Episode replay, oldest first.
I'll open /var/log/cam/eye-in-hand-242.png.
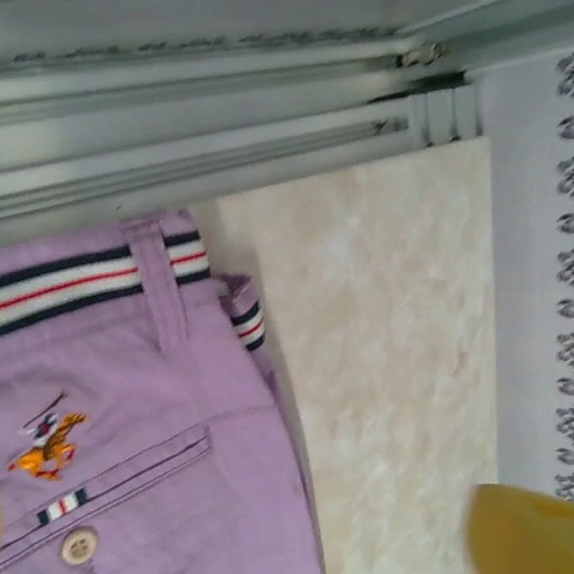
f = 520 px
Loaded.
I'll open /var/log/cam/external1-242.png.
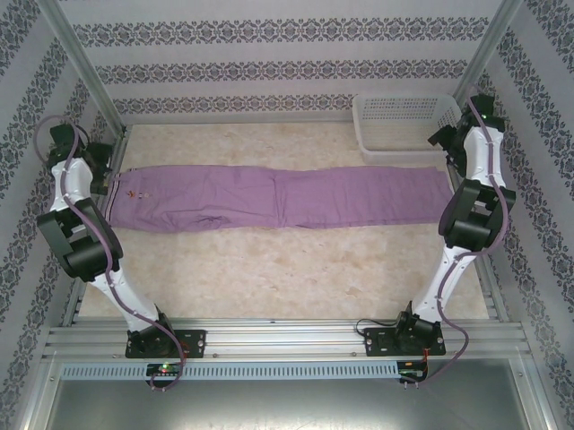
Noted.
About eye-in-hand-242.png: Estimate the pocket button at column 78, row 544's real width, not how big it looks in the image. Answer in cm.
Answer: 1.5 cm
